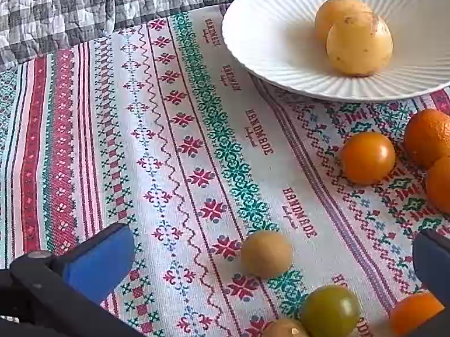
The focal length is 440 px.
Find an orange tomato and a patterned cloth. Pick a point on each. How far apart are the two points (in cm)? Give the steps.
Orange tomato: pixel (369, 155), depth ≈ 26.4 cm
Patterned cloth: pixel (145, 127), depth ≈ 31.7 cm
Gap across the image ≈ 15.6 cm
Depth gap = 31.7 − 26.4 = 5.3 cm
Distance = √(gap across the image² + depth gap²) = √(15.6² + 5.3²) = 16.5 cm
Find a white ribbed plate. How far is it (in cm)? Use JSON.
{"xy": [268, 35], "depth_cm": 36.4}
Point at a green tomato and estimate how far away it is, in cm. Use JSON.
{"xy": [330, 313], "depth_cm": 19.3}
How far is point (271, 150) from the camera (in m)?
0.299
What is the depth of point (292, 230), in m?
0.253
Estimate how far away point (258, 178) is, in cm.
28.5
